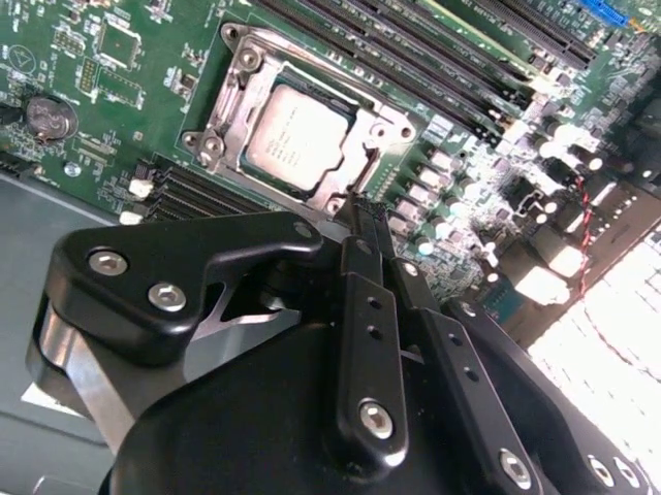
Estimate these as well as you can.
measured depth of the cpu near (294,139): 20.0 cm.
measured depth of the spot at (475,422): 7.1 cm.
measured depth of the spot at (340,311): 8.9 cm.
